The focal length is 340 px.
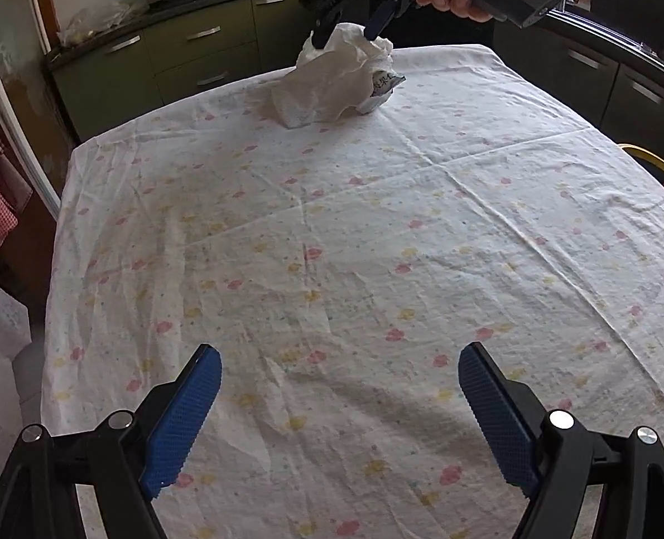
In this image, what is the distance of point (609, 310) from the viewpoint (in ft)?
0.537

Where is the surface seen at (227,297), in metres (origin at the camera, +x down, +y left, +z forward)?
(0.016, 0.059, 0.188)

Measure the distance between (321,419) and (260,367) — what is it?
4.0cm

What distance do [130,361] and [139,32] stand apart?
137.4 cm

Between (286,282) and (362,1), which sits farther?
(362,1)

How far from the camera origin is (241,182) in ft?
0.834

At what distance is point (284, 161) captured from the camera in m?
0.268

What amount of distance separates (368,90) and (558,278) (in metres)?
0.230

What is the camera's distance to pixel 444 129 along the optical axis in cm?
29.3

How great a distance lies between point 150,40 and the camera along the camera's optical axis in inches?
38.41

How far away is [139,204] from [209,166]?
0.069 metres

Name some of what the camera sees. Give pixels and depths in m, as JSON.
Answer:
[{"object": "crumpled white paper towel", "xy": [333, 78], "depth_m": 0.315}, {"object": "small printed wrapper", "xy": [384, 86], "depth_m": 0.281}]

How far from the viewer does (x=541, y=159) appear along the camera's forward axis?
0.263 meters

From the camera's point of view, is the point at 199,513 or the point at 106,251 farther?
the point at 106,251

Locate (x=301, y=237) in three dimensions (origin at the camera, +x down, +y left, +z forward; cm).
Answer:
(-2.0, 1.9, 21.4)

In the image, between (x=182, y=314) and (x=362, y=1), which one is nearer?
(x=182, y=314)

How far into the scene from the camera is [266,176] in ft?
0.843

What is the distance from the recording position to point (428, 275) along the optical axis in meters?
0.191
